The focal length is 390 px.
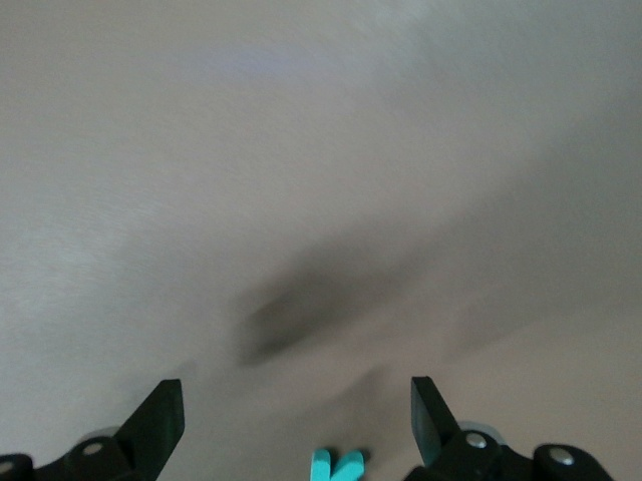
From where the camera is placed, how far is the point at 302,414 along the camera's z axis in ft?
0.610

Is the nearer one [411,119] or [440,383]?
[411,119]

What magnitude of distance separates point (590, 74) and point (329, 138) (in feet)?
0.346

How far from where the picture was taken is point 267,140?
15.8 centimetres

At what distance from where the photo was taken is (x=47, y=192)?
16.4cm

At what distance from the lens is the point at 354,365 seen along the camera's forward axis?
180mm

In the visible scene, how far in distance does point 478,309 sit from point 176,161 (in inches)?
5.75

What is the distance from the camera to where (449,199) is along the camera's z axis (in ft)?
0.535

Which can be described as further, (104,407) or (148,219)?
(104,407)

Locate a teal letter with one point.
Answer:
(320,470)

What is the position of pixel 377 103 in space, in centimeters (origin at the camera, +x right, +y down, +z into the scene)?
(2.2, -5.5, 15.5)

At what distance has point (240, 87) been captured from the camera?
0.154m

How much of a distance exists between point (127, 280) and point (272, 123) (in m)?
0.094

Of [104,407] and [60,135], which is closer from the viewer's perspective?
[60,135]

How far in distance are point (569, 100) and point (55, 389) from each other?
0.262m

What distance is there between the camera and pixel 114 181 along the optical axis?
0.162 m

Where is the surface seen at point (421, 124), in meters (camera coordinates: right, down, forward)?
(0.040, -0.047, 0.156)

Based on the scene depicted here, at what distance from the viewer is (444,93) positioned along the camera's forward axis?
0.154m
